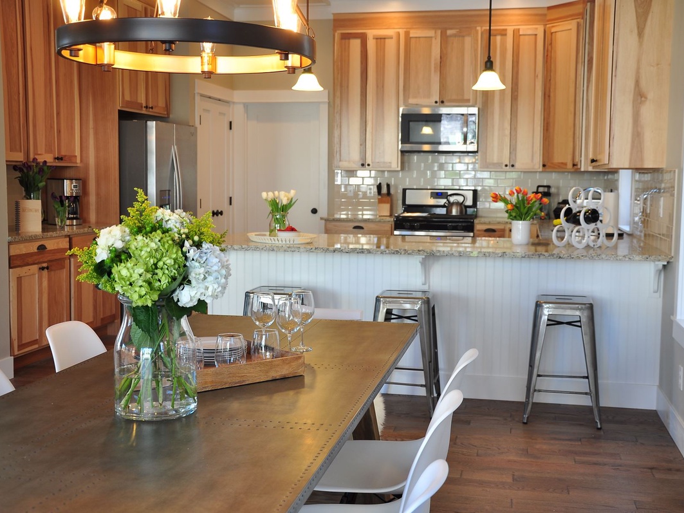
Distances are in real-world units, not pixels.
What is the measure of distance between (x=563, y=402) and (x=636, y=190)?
5.81ft

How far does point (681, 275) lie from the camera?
362 cm

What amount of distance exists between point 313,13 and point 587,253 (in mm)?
4415

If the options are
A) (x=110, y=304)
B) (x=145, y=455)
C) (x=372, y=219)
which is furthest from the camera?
(x=372, y=219)

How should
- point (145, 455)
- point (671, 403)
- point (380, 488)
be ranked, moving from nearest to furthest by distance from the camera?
point (145, 455) < point (380, 488) < point (671, 403)

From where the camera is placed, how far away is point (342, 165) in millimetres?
7099

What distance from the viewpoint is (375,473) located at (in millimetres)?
2188

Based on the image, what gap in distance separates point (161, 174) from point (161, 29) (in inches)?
167

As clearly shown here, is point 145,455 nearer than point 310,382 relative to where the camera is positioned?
Yes

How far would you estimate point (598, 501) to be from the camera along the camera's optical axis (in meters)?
2.93

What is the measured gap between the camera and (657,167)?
13.5ft

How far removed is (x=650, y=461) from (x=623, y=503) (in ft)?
1.77

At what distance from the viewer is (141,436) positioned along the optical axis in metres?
1.64

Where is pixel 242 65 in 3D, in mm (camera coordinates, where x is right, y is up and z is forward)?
(-347, 667, 2551)

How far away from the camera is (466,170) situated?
7.22 m

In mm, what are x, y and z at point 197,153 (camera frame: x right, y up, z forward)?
(-1329, 945, 6700)

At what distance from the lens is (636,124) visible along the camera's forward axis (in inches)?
164

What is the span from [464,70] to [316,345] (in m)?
4.82

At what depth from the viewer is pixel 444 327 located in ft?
14.3

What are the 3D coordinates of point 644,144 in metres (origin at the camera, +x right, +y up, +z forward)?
(1.74, 0.64, 4.14)

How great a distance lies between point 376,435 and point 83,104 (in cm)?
388

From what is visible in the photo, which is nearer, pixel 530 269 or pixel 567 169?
pixel 530 269

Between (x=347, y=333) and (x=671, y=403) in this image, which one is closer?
(x=347, y=333)
